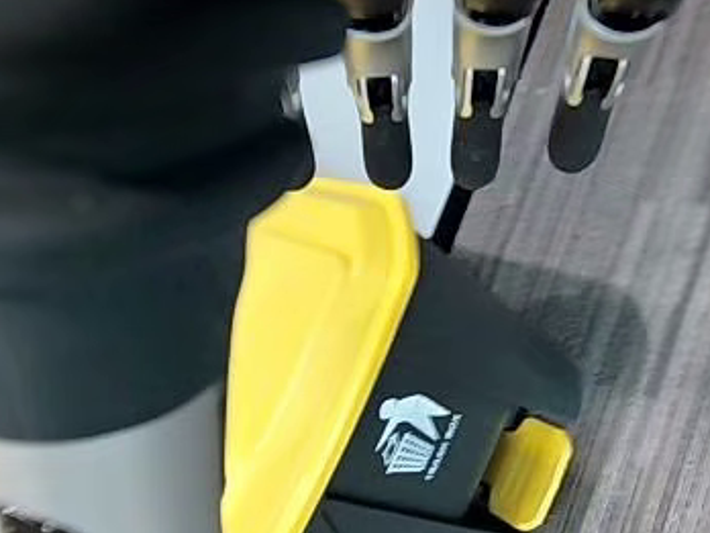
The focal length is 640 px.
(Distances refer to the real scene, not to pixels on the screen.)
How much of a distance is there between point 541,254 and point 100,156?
80.7cm

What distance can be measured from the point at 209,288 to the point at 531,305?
0.769m

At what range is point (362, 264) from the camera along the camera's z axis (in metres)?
0.430

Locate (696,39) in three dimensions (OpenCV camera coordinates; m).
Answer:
(0.418, -0.275, 0.798)

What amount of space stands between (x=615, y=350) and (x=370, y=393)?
0.394 meters

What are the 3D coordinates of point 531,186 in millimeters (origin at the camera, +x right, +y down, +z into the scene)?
(238, -106, 864)

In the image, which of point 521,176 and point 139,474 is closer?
point 139,474

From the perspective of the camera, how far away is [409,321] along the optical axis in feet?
1.434

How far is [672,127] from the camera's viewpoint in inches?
30.38

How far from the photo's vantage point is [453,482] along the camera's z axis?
55.3 cm

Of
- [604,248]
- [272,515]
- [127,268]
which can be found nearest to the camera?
[127,268]

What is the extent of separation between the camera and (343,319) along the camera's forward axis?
0.420 m

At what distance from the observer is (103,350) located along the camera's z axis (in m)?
0.053

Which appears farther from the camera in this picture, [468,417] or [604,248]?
[604,248]

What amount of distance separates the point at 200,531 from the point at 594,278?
2.435 ft

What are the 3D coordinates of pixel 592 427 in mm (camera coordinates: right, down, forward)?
(259, 175, 683)

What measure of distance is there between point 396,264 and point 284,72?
348 millimetres

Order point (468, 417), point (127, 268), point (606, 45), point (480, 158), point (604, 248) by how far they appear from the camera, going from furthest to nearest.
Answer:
point (604, 248), point (468, 417), point (480, 158), point (606, 45), point (127, 268)

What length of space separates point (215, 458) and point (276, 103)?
43 millimetres

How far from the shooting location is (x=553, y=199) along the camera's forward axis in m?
0.835

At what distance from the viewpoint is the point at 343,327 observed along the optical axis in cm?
41.7

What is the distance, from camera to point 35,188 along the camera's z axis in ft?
0.149

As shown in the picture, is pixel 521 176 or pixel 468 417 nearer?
pixel 468 417
